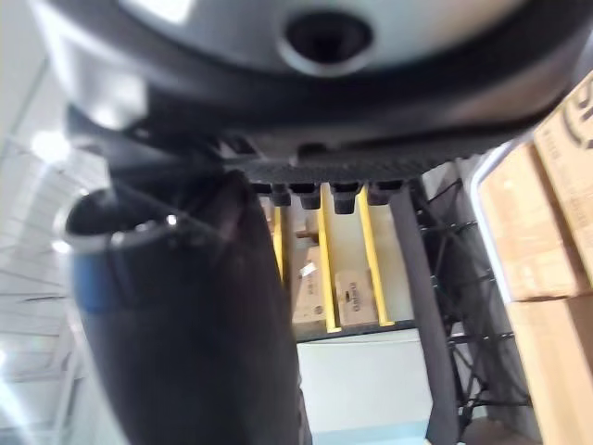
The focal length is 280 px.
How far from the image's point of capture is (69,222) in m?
0.05

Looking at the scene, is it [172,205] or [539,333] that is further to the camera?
[539,333]

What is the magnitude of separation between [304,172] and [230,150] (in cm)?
2.1

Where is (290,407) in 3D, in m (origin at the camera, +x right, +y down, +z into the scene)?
(-0.003, 0.049, 0.076)

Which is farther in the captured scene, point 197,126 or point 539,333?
point 539,333

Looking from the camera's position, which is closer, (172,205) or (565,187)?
(172,205)

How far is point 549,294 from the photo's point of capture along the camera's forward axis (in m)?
0.36

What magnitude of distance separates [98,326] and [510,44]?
0.09 metres

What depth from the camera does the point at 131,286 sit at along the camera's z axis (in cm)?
4.7

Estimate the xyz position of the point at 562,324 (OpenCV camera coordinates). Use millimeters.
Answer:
(318, 119, 339)

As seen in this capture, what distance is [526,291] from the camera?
38.9 centimetres

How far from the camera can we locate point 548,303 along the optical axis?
352 millimetres

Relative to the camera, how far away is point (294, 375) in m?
0.08

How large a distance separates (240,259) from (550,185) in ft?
1.38

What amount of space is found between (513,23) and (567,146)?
343 millimetres

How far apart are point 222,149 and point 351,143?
0.03 m

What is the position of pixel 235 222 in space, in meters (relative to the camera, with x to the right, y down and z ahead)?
(-0.015, -0.001, 0.062)

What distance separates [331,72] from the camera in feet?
0.17

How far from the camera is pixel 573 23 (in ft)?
0.16

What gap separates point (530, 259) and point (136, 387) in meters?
0.47

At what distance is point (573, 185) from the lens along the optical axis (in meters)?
0.29
